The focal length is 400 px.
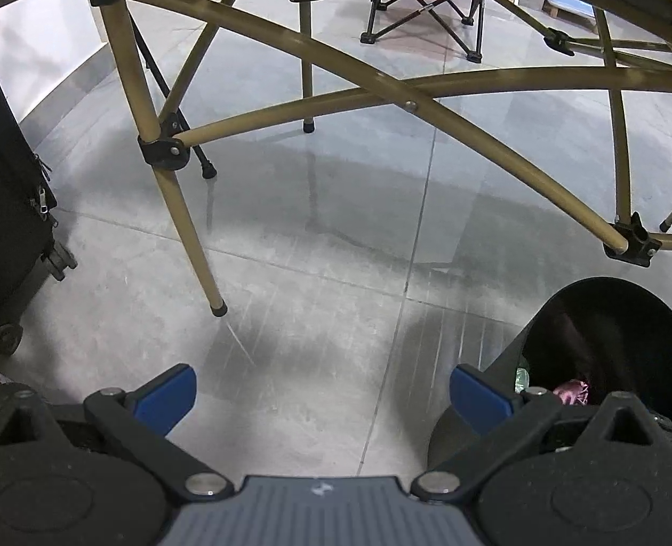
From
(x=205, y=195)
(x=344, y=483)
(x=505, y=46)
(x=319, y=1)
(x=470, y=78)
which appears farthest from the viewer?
(x=319, y=1)

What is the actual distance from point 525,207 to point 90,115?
105.2cm

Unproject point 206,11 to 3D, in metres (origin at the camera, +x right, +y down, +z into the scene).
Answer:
(-0.073, -0.149, 0.182)

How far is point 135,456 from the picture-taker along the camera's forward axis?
64mm

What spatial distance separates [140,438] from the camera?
2.77 inches

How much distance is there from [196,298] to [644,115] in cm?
137.9

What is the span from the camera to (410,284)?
0.593 m

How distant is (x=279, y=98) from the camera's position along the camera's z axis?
32.95 inches

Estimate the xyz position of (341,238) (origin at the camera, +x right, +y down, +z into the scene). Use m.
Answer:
(0.009, -0.056, 0.635)

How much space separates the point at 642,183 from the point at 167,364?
1078 mm

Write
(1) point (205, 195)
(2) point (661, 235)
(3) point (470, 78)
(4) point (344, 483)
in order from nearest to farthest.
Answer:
(4) point (344, 483) → (3) point (470, 78) → (2) point (661, 235) → (1) point (205, 195)

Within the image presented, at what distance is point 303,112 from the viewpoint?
249 mm

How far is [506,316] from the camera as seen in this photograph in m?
0.565

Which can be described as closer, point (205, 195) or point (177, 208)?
point (177, 208)

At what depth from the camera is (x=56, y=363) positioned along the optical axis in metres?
0.504

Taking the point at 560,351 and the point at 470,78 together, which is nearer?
the point at 470,78

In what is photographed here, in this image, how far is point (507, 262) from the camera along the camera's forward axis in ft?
2.022

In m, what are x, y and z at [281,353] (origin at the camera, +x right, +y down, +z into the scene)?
(-0.073, 0.110, 0.532)

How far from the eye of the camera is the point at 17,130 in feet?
1.346

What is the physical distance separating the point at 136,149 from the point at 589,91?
1274 millimetres

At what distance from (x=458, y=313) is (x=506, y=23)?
1.260 metres

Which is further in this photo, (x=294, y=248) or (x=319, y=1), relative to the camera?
(x=319, y=1)

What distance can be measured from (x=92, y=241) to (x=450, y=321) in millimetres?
628
